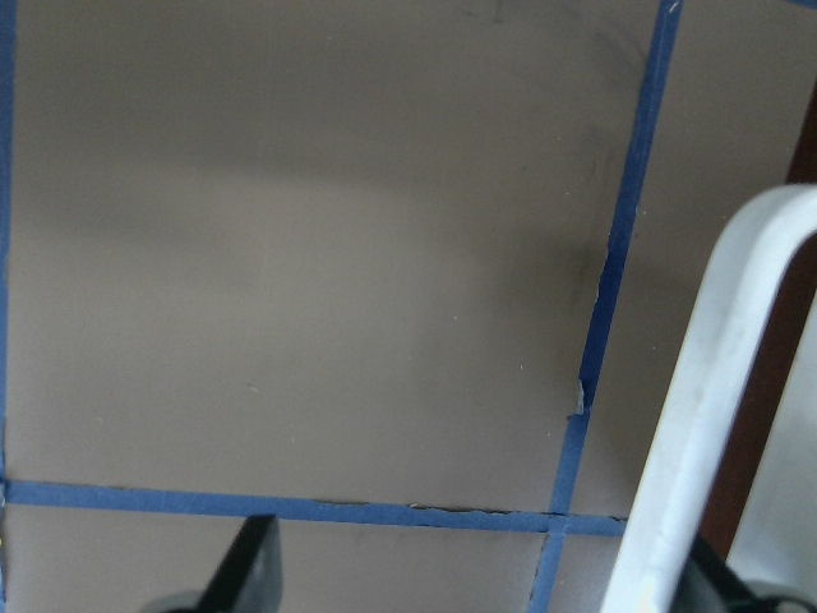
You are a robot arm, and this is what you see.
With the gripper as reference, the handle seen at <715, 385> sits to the right.
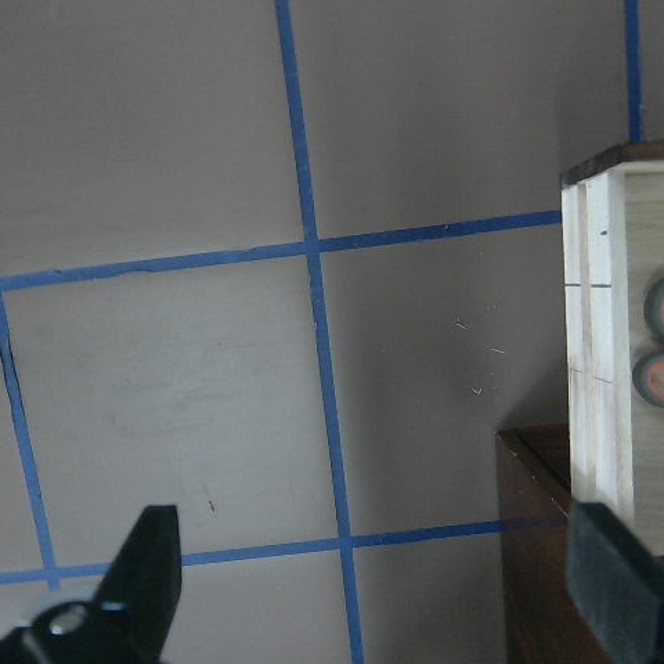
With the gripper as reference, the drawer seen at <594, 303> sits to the right.
